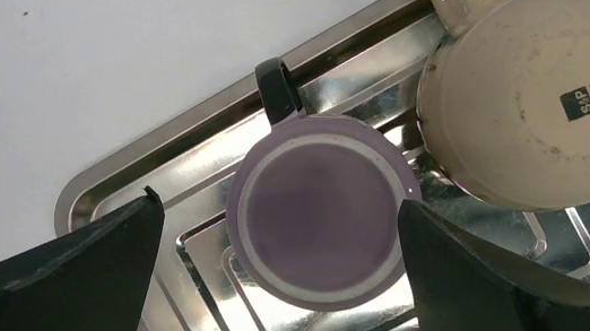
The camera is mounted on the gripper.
In standard pixel coordinates, does the upside-down purple mug at column 323, row 210 have a larger x-coordinate than the upside-down beige mug at column 538, row 95?
A: no
B: yes
A
Using column numbers that increase to the right, is the column of the upside-down beige mug at column 538, row 95 the bigger number compared with the upside-down purple mug at column 323, row 210?
A: no
B: yes
B
If you convert top-origin pixel y to y-up coordinates using y' = height - y, which has the smaller y', the upside-down purple mug at column 323, row 210 or the upside-down beige mug at column 538, row 95?
A: the upside-down beige mug
B: the upside-down purple mug
B
